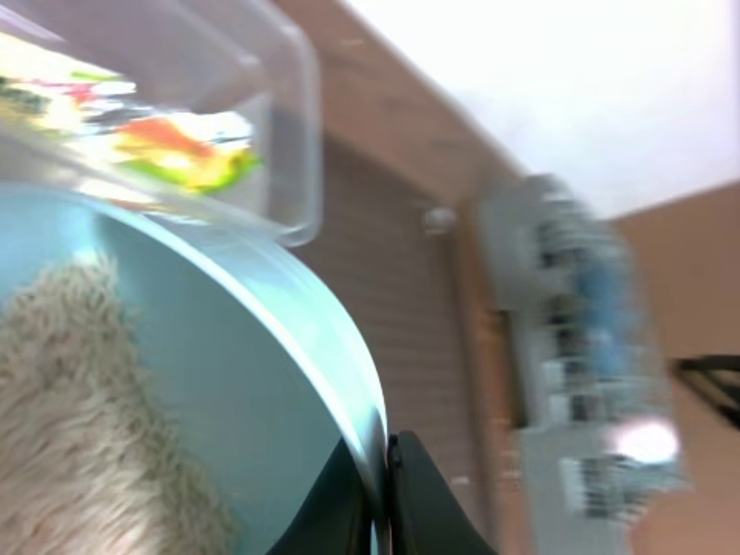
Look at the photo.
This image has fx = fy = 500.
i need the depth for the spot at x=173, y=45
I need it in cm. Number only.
27.2
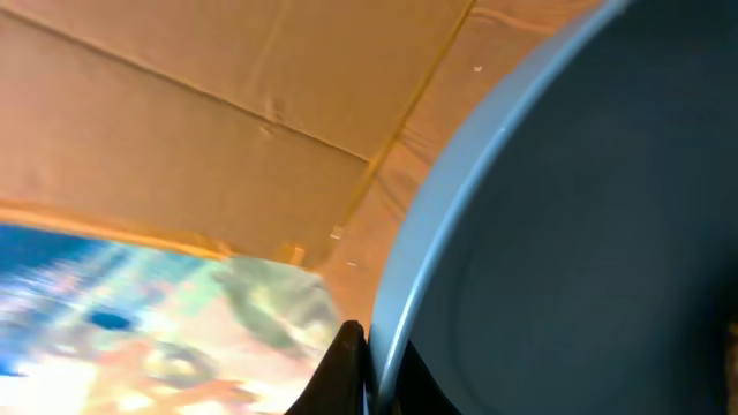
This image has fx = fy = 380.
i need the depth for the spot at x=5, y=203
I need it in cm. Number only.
42.8
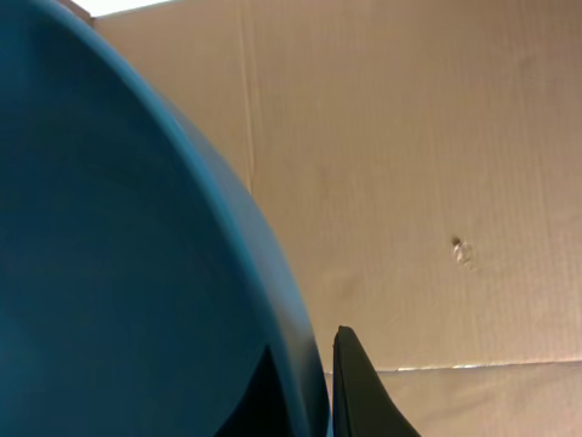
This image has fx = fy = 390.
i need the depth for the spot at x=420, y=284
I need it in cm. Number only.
35.2
